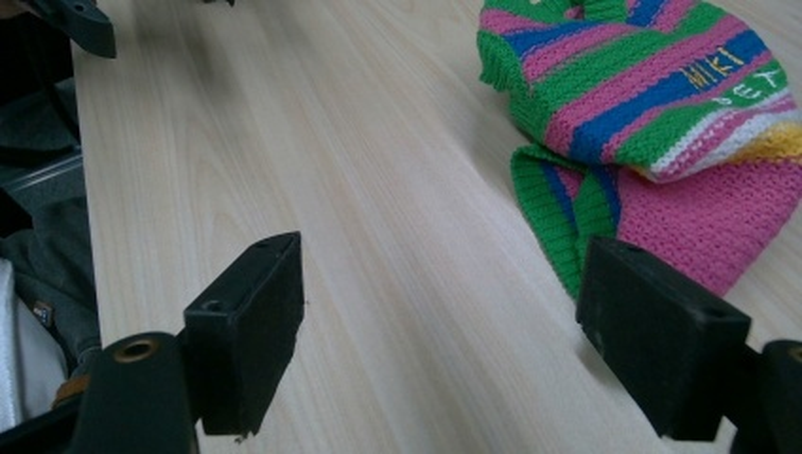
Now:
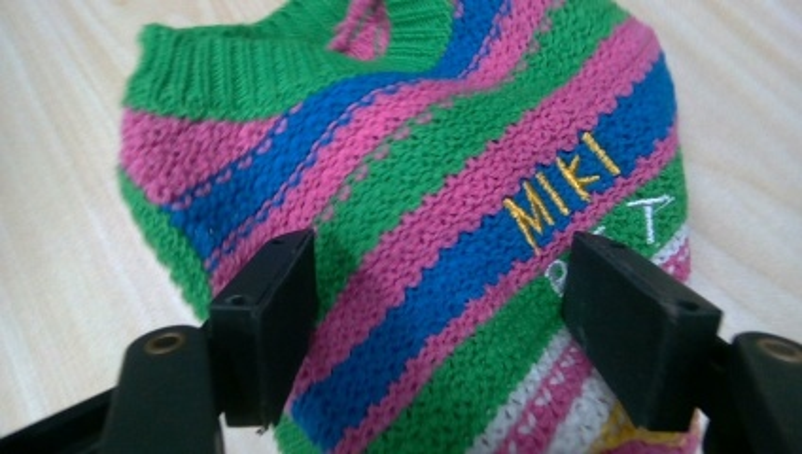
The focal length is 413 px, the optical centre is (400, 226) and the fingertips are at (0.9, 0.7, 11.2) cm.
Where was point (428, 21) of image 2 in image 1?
[611, 9]
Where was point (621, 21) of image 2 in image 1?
[727, 14]
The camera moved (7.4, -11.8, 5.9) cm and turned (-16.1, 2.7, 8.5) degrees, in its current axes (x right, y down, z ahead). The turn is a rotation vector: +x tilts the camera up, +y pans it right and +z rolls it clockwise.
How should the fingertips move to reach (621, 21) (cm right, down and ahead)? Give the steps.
Match in image 1: (727, 14)
Lens distortion: small
Corrected for the turn = (727, 14) rotated by (16.1, -2.7, -8.5) degrees = (718, -209)
Parallax in y = -209 - 21 = -230 px
Pixels from centre = -209 - 226 = -435 px
Depth = (focal length * move down - pixels from centre * move ahead) / parallax = (413 * (-11.8) - (-435) * 5.9) / (-230) = (-4873.4 - (-2566.5)) / (-230) = -2306.9 / (-230) = 10.0 cm
Right of the camera = (x - centre x) * depth / focal length = (621 - 400) * 10.0 / 413 = 5.4 cm
Down from the camera = (y - centre y) * depth / focal length = (21 - 226) * 10.0 / 413 = -5.0 cm
From the fingertips = (right, down, depth) - fingertips = (5.4, -5.0, 10.0) - (0.9, 0.7, 11.2) = (4.5, -5.7, -1.2) cm
Would closing now pinch that exact spot? no
